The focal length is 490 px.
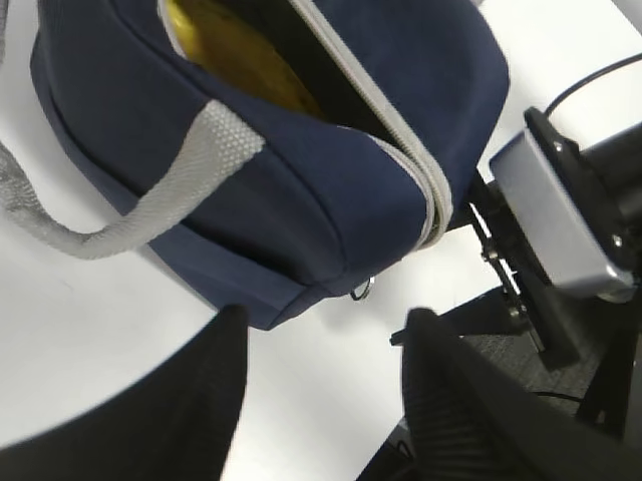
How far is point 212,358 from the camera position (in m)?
0.10

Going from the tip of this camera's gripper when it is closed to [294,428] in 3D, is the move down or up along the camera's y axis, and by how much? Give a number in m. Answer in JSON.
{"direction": "down", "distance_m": 0.107}

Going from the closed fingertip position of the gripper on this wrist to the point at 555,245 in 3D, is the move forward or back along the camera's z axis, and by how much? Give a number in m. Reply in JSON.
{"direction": "forward", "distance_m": 0.079}

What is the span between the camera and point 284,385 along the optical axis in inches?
13.80

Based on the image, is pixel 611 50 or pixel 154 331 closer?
pixel 154 331

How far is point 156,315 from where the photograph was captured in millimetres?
340

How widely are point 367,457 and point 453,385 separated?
0.963 ft

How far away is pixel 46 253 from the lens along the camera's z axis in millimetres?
330

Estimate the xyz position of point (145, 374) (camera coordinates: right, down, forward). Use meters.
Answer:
(-0.116, 0.100, 0.329)

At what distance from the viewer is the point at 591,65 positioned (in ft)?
1.67

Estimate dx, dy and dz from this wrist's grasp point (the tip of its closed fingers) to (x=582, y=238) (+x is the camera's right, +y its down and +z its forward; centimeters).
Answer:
(9.7, -3.0, 7.0)

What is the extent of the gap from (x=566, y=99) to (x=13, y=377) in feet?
1.67

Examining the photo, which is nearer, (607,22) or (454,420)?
(454,420)

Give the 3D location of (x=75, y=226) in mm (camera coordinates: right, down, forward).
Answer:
(-167, 2, 338)

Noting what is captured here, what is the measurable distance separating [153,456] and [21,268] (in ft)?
1.01

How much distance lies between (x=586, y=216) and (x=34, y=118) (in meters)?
0.35

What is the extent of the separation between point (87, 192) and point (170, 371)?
0.29 metres

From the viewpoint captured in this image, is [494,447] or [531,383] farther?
[531,383]

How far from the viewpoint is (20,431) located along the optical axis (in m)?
0.30

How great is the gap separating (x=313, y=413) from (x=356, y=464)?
4.7 cm

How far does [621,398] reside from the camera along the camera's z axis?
416 mm

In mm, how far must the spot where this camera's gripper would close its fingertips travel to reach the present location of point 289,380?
246

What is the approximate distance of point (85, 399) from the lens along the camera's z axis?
1.038 feet

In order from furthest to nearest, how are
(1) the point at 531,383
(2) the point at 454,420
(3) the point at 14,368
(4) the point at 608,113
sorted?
(1) the point at 531,383 > (4) the point at 608,113 > (3) the point at 14,368 > (2) the point at 454,420

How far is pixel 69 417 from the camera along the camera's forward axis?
1.021 feet

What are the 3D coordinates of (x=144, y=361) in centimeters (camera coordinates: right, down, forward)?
(-11.7, 9.2, 33.1)

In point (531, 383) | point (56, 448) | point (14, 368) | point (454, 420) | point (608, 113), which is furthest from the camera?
point (531, 383)
